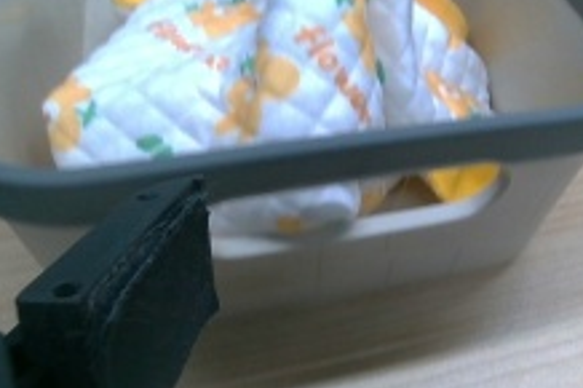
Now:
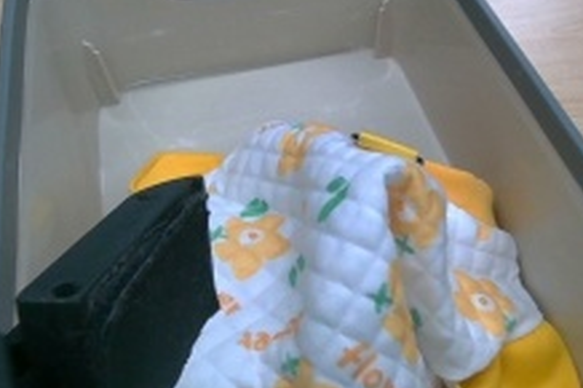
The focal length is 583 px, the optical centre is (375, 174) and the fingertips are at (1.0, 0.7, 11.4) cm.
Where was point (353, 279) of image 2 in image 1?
out of view
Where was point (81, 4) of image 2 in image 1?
out of view
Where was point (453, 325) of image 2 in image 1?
[415, 78]
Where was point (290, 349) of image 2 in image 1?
[249, 49]
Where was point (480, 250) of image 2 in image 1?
[449, 58]
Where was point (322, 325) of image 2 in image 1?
[284, 11]
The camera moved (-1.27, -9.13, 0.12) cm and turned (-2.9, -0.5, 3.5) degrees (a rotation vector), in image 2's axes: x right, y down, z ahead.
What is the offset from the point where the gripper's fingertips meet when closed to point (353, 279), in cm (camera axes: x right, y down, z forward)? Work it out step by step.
In image 1: out of view, so can't triangulate
Estimated depth ≈ 15.8 cm
Right of the camera = (x - centre x) × depth / focal length = (353 - 375) × 15.8 / 583 = -0.6 cm
Down from the camera = (y - centre y) × depth / focal length = (279 - 174) × 15.8 / 583 = 2.8 cm
Offset = (right, down, depth) - fingertips = (-0.6, 2.8, 15.8) - (1.0, 0.7, 11.4) = (-1.6, 2.1, 4.4) cm
Would closing now pinch that exact spot? no
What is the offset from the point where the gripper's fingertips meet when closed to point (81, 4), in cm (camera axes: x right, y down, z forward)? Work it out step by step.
In image 1: out of view, so can't triangulate
Estimated depth ≈ 27.5 cm
Right of the camera ≈ -14.0 cm
Down from the camera ≈ -8.1 cm
Offset = (right, down, depth) - fingertips = (-14.0, -8.1, 27.5) - (1.0, 0.7, 11.4) = (-15.0, -8.8, 16.1) cm
Would closing now pinch that exact spot? no
